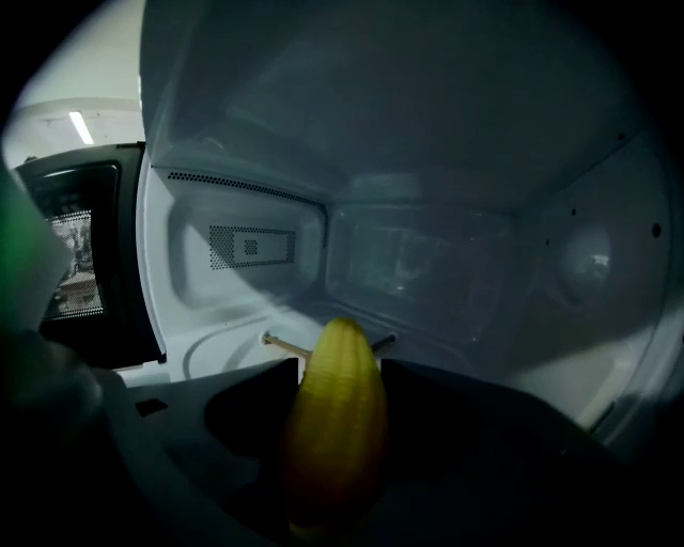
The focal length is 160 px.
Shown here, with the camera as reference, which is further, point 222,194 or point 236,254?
point 236,254

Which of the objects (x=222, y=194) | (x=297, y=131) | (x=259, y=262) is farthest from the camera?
(x=259, y=262)

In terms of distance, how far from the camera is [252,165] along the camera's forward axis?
0.142 meters

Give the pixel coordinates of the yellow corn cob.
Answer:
[332,428]

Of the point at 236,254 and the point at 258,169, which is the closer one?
the point at 258,169

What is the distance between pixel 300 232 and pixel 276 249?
0.053m

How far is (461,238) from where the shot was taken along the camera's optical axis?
6.91 inches

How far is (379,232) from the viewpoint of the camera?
242 mm

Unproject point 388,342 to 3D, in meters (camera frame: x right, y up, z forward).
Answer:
(0.058, -0.081, 0.189)

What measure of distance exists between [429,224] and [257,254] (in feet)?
0.796

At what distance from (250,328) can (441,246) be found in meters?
0.264

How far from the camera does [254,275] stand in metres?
0.215

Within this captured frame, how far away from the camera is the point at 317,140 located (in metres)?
0.127

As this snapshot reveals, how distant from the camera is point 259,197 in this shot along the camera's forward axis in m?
0.183

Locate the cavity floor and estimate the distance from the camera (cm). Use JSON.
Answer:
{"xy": [213, 346], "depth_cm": 13.8}

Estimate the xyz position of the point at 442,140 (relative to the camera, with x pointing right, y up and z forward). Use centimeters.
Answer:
(8.8, 11.9, 10.2)

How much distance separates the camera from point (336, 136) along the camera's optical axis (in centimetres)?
12.2

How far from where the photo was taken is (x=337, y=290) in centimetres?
29.0

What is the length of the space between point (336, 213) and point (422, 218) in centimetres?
15.0
